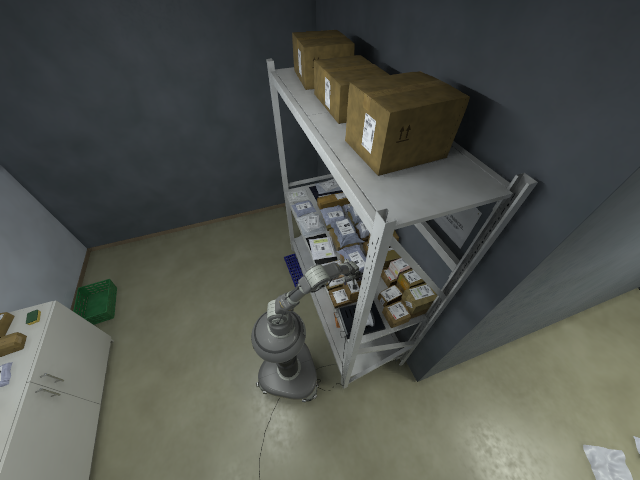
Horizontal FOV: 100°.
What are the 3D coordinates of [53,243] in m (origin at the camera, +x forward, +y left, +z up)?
(2.817, 2.792, -0.037)

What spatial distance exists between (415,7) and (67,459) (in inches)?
133.92

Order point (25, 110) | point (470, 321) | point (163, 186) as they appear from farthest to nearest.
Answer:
point (163, 186) > point (25, 110) > point (470, 321)

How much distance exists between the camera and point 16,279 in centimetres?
229.5

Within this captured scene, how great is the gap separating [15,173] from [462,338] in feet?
13.19

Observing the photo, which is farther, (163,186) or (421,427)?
(163,186)

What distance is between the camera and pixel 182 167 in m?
3.02

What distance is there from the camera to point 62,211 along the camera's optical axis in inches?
115.06

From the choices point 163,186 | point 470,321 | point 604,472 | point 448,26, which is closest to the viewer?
point 448,26

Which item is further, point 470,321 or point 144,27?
point 144,27

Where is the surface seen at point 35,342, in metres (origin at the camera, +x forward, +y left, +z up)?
(1.836, 1.942, -0.700)

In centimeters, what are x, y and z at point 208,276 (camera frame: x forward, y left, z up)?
(313.6, 130.0, -42.6)

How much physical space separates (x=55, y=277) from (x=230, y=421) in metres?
2.30

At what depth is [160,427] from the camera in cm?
217.9

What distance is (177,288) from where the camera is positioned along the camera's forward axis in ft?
9.95

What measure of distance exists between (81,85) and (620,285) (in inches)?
194.29

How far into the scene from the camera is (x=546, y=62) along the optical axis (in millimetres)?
860

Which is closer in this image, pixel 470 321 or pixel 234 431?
pixel 470 321

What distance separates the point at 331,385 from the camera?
2.38m

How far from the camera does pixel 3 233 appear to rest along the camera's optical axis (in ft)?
7.51

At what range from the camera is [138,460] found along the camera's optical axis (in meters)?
2.04

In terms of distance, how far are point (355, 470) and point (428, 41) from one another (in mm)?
2773

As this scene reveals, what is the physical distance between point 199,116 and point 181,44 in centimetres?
60.0
